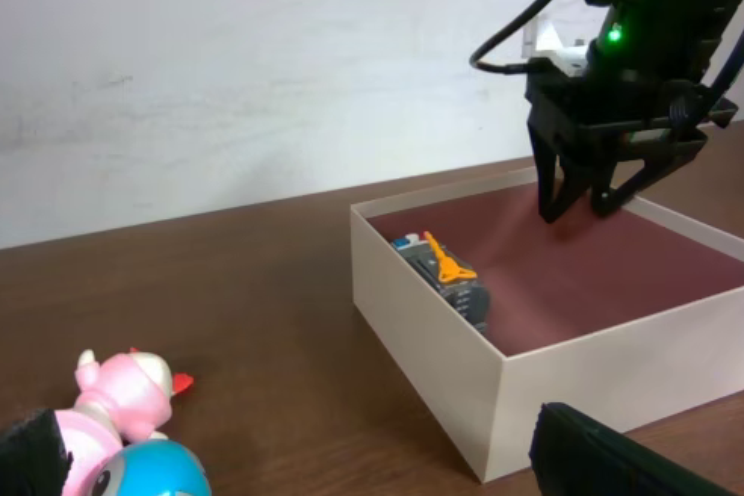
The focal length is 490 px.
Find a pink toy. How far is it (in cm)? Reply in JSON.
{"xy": [129, 386], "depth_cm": 30.4}
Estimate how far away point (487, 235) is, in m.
0.428
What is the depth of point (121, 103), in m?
0.548
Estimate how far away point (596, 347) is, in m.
0.244
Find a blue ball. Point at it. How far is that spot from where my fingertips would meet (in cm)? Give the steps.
Where the fingertips would meet: pixel (298, 432), depth ≈ 9.5 cm
Blue ball: pixel (148, 493), depth ≈ 22.0 cm
Ahead = object depth - fingertip depth = 22.0 - 9.5 = 12.5 cm
Right of the fingertips ≈ -6.9 cm
Down from the fingertips ≈ 7.2 cm
Total distance = √(ahead² + right² + down²) = √(12.5² + (-6.9)² + 7.2²) = 16.0 cm
